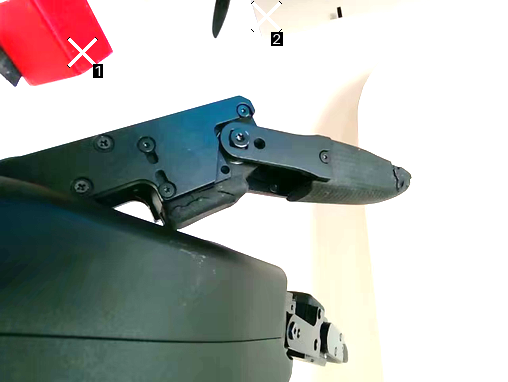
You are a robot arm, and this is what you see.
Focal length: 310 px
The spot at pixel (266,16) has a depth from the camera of fifty-six inches.
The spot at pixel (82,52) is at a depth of eight inches.
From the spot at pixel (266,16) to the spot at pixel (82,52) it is fifty-six inches.
